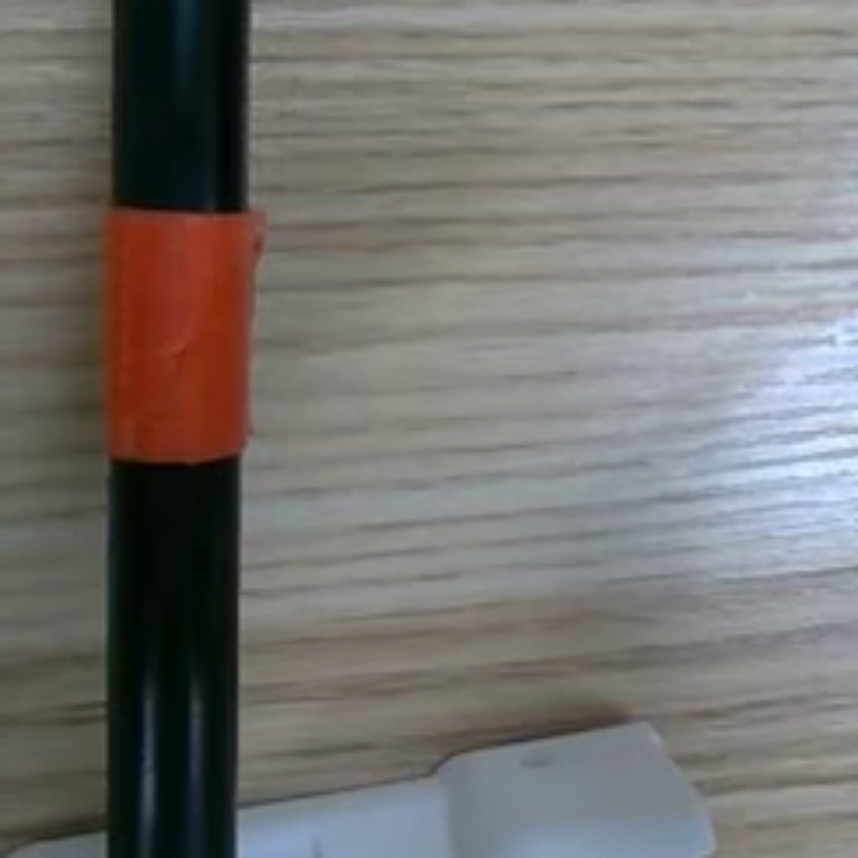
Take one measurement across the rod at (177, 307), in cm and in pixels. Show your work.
Actual size ≈ 1.3 cm
Edges: (102, 307), (250, 308)
Size in the image = √((250 - 102)² + (308 - 307)²) = 148 px
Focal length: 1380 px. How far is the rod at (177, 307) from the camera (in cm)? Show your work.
Depth = focal length · actual size / size in the image = 1380 · 1.3 / 148 = 12.1 cm
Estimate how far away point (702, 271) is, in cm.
16.5
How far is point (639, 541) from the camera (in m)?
0.169
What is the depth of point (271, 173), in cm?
14.8
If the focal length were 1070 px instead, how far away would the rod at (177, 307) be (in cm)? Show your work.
Depth = focal length · actual size / size in the image = 1070 · 1.3 / 148 = 9.4 cm
